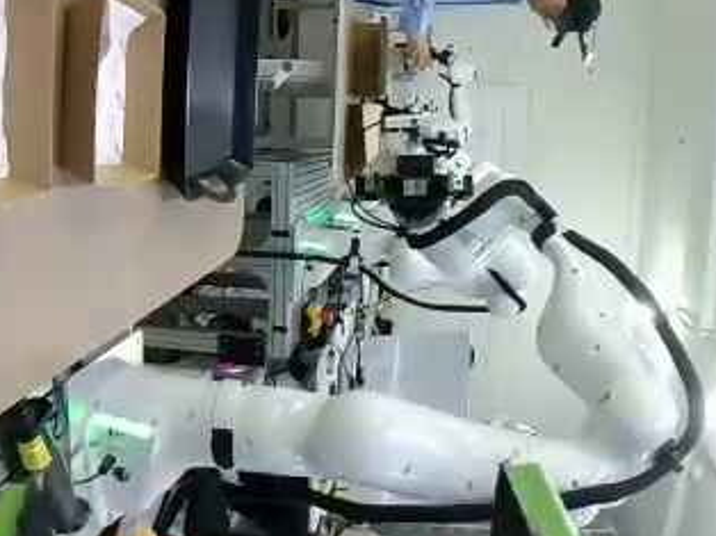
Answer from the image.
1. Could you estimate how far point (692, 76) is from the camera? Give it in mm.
4291 millimeters
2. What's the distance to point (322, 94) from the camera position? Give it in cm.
285.2 centimeters
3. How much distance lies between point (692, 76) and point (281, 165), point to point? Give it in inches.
110.7 inches
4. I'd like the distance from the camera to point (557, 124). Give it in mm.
4817 millimeters
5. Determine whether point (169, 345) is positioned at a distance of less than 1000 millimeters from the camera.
No
